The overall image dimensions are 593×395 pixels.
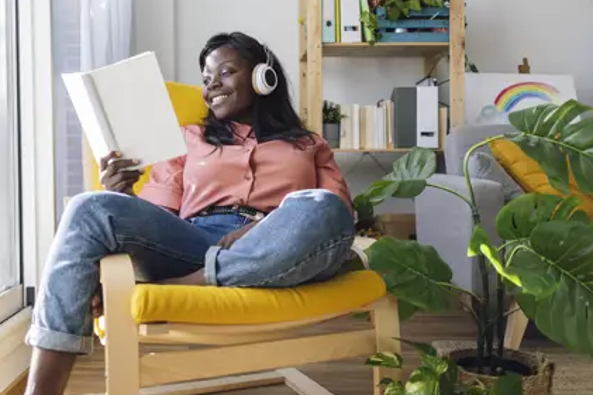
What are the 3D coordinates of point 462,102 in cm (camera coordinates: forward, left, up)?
(329, -69, 39)

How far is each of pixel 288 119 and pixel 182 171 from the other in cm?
32

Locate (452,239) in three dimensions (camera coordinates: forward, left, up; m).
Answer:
(2.55, -0.51, -0.14)

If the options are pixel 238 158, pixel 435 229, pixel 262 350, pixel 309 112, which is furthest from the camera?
pixel 309 112

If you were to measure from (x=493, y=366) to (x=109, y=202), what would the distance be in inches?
34.9

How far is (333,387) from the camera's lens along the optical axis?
216 cm

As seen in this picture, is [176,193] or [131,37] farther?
[131,37]

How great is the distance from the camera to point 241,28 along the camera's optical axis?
3.65 metres

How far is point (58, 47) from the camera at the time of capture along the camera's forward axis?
2.45 m

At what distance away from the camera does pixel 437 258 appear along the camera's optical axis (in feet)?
5.25

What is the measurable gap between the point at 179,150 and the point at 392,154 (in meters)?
2.09

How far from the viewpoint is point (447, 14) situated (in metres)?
3.31

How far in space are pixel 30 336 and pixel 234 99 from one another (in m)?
0.89

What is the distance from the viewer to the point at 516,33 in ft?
12.5

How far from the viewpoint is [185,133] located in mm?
2095

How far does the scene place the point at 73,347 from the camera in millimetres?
1378

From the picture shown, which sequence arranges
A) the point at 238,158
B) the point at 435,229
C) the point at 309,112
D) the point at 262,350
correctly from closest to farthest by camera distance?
the point at 262,350
the point at 238,158
the point at 435,229
the point at 309,112

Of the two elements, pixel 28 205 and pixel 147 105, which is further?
pixel 28 205

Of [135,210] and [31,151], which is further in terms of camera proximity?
[31,151]

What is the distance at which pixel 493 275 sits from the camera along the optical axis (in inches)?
95.9

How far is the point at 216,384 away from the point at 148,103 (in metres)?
0.82

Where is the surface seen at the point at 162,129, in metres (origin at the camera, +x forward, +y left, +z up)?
(1.68, 0.29, 0.15)

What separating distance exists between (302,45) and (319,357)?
216 centimetres
